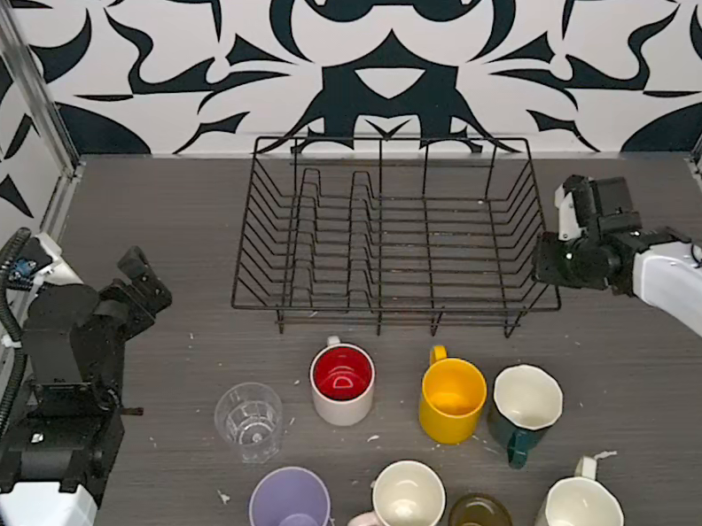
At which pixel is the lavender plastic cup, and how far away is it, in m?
(290, 514), 0.834 m
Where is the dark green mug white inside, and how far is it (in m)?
(529, 397), 0.854 m
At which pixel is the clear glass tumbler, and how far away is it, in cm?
(248, 419), 91.0 cm
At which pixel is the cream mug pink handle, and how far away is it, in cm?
(408, 498), 83.8 cm
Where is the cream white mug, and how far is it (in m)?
(581, 519), 0.832 m
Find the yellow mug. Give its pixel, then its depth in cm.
(453, 394), 91.4 cm
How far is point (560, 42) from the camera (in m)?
1.104
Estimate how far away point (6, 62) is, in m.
1.084
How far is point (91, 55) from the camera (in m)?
1.113
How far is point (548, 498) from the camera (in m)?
0.747
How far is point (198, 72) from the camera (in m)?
1.142
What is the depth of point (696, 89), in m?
1.172
